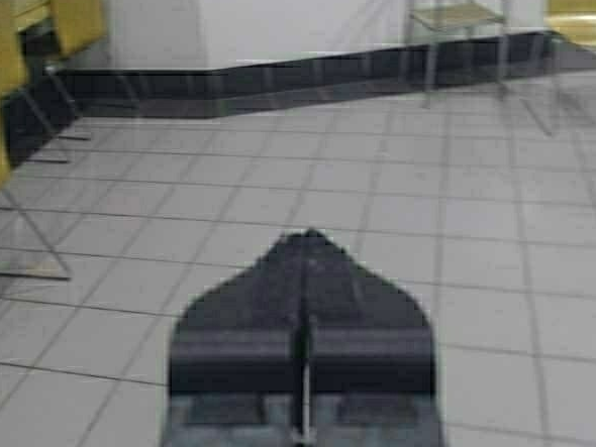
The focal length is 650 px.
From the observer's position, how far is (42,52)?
9.669 ft

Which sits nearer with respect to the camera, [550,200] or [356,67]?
[550,200]

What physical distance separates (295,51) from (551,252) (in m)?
1.77

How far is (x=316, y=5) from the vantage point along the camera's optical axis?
3.16 metres

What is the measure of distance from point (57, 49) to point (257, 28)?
926mm

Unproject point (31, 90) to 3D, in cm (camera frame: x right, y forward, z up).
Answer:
(-125.8, 313.5, 63.3)

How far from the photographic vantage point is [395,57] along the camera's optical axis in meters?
3.33

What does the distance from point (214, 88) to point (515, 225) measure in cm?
177.8

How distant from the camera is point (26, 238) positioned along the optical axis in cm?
240.2

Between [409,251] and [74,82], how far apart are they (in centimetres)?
216.6

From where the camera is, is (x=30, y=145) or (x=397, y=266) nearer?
(x=397, y=266)

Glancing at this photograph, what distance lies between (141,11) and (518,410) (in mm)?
2532

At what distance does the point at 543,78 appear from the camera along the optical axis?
127.48 inches

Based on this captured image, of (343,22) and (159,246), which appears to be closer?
(159,246)

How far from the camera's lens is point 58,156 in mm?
2962

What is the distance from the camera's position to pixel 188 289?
2046 millimetres

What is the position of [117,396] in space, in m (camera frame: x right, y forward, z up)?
(-0.461, 1.700, -0.444)

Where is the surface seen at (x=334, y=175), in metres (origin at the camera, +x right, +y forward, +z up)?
(0.145, 2.574, 0.191)

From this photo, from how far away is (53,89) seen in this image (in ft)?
10.74

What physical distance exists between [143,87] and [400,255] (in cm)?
189.2

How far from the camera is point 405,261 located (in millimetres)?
2054
